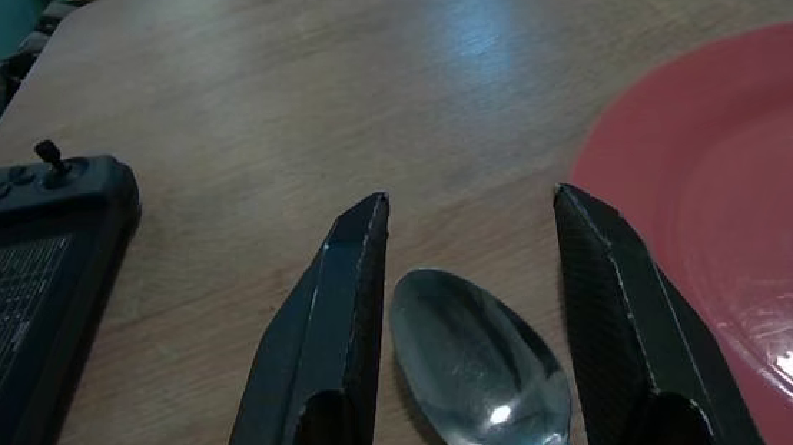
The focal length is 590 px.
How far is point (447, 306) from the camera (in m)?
0.18
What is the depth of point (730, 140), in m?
0.22
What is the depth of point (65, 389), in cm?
20.8
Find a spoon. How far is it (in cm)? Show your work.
Location: (483, 372)
Opposite edges: (431, 428), (542, 340)
Apparent span = sqrt((542 - 431)^2 + (428 - 340)^2) = 142 px
Physical span: about 3.8 cm
Distance = focal length * physical span / apparent span = 590 * 3.8 / 142 = 15.8 cm
